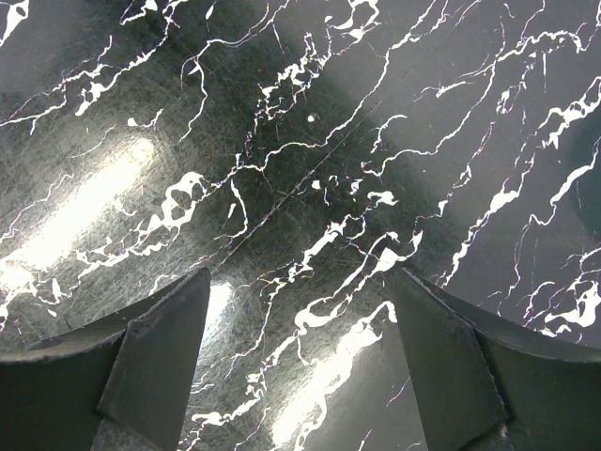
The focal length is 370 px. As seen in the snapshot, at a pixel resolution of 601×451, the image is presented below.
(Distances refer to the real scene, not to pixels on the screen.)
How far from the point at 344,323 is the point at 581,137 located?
0.256 metres

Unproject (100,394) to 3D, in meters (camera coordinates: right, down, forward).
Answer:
(-0.039, 0.032, 0.070)

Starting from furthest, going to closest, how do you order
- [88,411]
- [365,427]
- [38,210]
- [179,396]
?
[365,427]
[38,210]
[179,396]
[88,411]

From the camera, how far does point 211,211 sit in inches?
10.43

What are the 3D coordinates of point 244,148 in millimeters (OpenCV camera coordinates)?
(-43, -58, 267)

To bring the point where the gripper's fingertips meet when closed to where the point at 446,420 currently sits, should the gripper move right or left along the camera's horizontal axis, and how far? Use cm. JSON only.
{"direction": "right", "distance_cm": 3.9}

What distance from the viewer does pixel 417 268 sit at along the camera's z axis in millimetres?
291

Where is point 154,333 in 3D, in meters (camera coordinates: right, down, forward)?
(-0.039, 0.027, 0.095)

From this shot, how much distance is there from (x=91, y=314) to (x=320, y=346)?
166mm

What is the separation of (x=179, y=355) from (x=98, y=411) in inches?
1.78

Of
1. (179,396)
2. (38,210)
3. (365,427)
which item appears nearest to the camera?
(179,396)

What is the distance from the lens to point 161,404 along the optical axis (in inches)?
3.95

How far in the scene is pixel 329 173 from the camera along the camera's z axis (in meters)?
0.277

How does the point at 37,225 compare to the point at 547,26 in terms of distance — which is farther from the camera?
the point at 547,26

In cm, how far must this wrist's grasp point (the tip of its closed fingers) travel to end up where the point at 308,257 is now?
12.8

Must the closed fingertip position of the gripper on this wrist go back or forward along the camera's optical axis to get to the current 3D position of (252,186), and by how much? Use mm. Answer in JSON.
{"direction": "forward", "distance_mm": 119}

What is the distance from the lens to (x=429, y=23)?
0.284 metres

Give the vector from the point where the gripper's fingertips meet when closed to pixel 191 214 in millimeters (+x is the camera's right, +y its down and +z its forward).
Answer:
(-79, -30, 114)

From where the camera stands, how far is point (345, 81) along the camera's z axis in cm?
27.6

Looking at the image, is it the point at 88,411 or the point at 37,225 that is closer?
the point at 88,411

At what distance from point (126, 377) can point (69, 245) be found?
8.30 inches

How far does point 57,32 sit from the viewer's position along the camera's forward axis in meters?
0.244

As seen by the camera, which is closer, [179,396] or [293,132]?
[179,396]

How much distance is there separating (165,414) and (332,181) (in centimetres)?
20.5

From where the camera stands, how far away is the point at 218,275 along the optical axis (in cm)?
26.8

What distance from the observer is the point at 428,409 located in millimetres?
112

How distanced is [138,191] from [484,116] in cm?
27.2
